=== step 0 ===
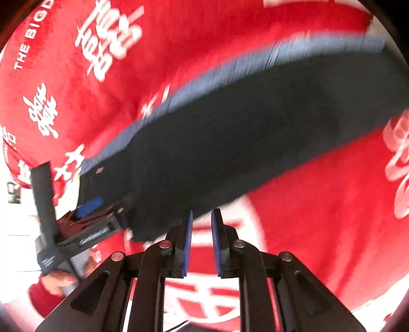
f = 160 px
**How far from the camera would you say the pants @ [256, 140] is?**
0.150 m

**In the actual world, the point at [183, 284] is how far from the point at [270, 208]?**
0.151 m

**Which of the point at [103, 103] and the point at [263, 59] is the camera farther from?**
The point at [103, 103]

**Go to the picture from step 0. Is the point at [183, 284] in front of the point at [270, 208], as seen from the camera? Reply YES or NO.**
NO

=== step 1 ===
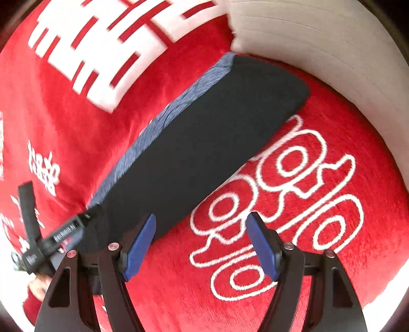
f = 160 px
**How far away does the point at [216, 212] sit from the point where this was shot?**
0.157 m

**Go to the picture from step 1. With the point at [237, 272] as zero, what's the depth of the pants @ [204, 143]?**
0.054 m

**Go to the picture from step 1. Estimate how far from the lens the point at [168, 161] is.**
0.202 m

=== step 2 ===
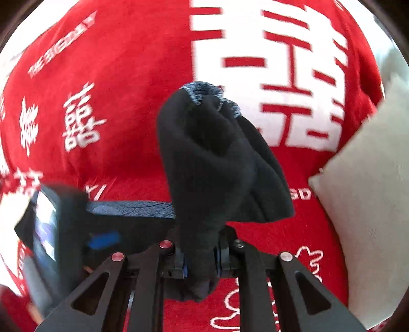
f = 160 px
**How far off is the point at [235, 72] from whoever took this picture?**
0.209 m

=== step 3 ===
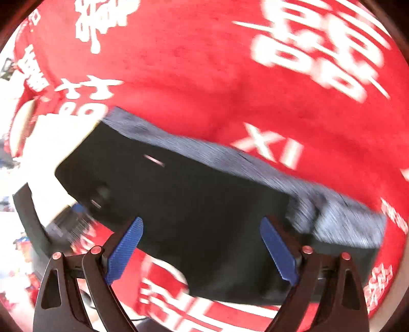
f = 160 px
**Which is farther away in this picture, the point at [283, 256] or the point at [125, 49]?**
The point at [125, 49]

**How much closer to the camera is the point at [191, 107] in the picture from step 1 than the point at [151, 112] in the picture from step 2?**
0.038 m

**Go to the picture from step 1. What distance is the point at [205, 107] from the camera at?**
0.196 m

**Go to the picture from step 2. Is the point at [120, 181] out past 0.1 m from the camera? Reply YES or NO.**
YES

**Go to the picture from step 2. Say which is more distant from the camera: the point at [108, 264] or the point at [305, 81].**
The point at [305, 81]

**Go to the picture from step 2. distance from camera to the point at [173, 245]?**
0.079 m

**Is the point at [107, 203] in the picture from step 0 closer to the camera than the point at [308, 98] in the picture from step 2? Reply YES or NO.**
NO

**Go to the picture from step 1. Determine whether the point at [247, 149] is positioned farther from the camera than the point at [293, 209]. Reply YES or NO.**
YES

